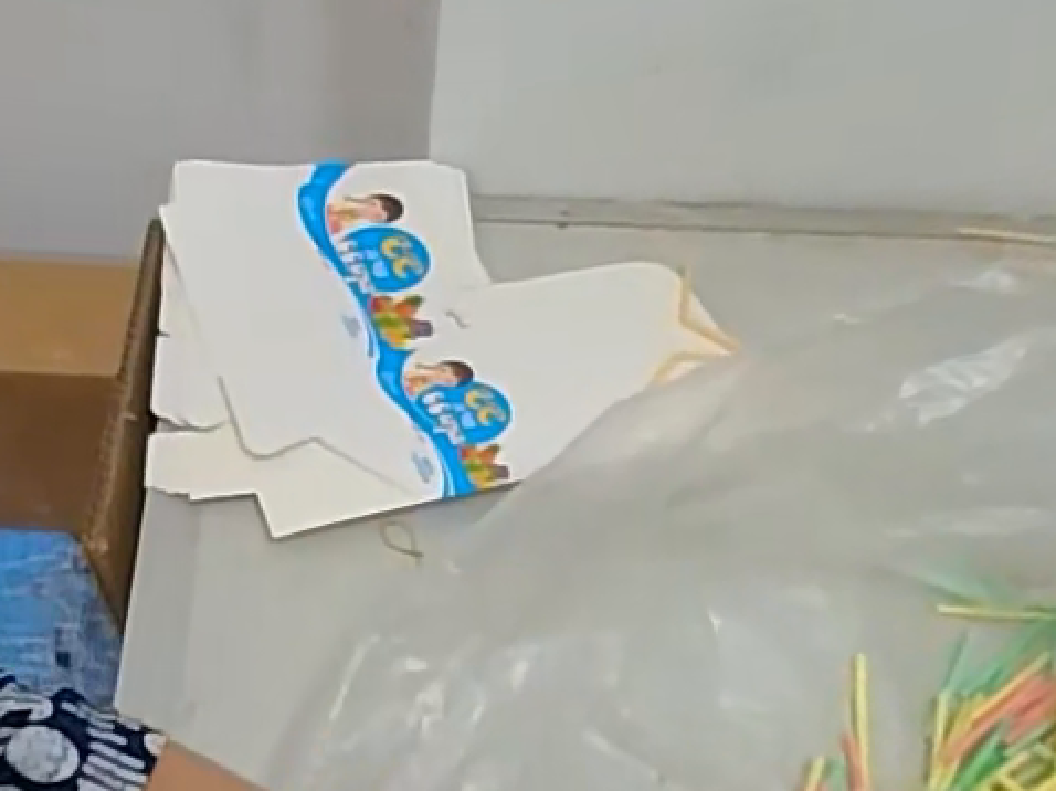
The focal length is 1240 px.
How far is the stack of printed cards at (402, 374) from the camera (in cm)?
63.2
